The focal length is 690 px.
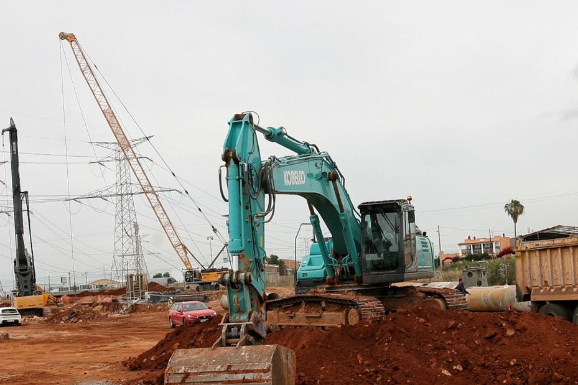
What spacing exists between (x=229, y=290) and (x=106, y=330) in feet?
76.0

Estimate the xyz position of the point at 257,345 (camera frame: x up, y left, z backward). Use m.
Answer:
(-1.50, 0.28, -6.84)

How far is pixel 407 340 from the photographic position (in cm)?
914

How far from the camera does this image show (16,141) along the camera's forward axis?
50.4m

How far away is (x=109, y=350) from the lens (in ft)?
65.4

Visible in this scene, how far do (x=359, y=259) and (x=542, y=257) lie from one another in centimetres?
496

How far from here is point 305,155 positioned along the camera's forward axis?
10.9 metres

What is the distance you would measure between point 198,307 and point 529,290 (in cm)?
1614

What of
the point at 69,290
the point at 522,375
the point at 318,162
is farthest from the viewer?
the point at 69,290

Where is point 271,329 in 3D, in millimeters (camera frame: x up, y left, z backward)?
(-2345, 265, -11900)

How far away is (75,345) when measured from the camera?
22.3 meters

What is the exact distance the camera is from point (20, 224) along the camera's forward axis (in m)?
49.7

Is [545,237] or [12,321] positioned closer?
[545,237]

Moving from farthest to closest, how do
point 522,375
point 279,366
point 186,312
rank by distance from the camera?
1. point 186,312
2. point 522,375
3. point 279,366

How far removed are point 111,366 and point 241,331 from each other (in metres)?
9.15

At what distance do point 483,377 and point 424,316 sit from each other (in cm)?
177

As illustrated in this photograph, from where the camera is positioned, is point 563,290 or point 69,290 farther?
point 69,290

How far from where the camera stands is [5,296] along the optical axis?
62.7 metres

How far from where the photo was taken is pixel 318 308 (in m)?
11.6

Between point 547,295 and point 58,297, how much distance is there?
163 ft

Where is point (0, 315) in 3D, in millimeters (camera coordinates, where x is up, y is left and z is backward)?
(-6053, 13538, -35953)

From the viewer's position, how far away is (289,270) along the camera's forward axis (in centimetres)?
2777
